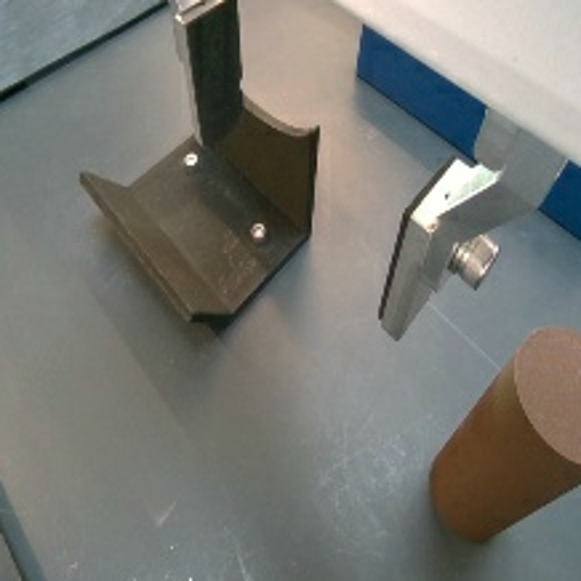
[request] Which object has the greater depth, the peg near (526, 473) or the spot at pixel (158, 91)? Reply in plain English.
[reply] The spot at pixel (158, 91) is farther.
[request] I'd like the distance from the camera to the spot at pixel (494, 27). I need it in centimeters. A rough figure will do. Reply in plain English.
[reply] Approximately 6 centimeters.
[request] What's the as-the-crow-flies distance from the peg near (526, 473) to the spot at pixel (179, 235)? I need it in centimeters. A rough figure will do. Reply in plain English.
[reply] Estimated: 23 centimeters.
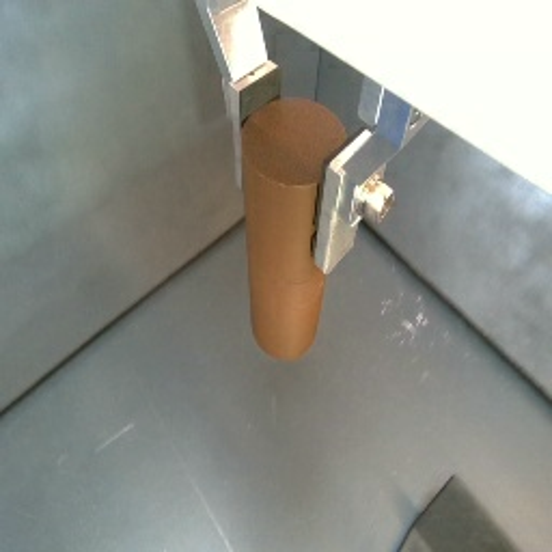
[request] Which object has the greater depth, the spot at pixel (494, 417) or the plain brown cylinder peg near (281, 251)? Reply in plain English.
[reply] The spot at pixel (494, 417) is farther.
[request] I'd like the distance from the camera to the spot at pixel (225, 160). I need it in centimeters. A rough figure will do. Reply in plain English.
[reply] Approximately 34 centimeters.
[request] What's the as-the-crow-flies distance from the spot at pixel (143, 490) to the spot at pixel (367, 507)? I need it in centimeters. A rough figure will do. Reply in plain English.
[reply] Estimated: 16 centimeters.
